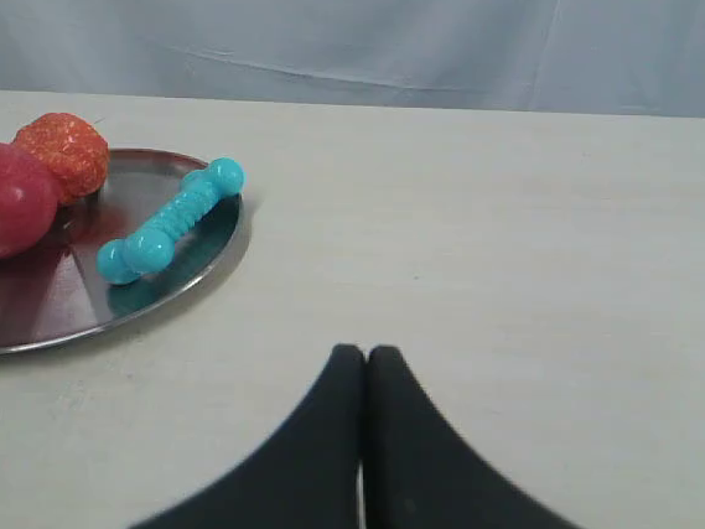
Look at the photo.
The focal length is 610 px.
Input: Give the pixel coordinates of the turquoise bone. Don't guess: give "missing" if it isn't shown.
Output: (170, 218)
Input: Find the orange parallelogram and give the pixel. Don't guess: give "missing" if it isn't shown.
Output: missing
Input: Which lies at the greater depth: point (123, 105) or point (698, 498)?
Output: point (123, 105)
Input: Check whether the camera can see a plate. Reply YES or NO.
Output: YES
